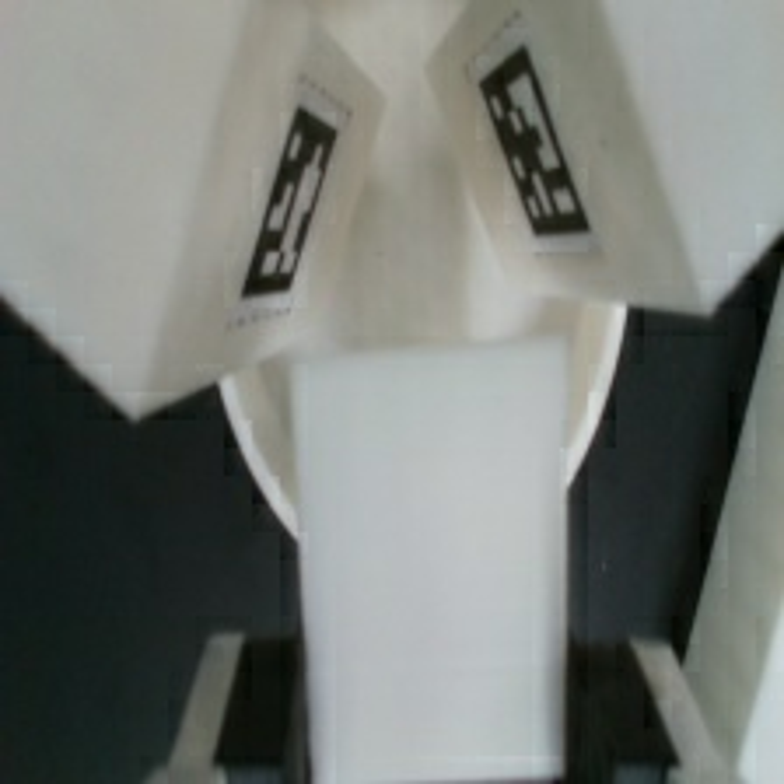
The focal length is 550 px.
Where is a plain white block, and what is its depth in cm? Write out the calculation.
Pixel: (421, 526)
Opposite edges: (302, 561), (565, 561)
Size in pixels = 565 - 302 = 263 px
Physical size ≈ 3.8 cm
Depth = focal length * physical size / size in pixels = 550 * 3.8 / 263 = 7.9 cm
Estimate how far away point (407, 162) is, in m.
0.149
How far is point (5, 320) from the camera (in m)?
0.160
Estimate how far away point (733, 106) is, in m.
0.063
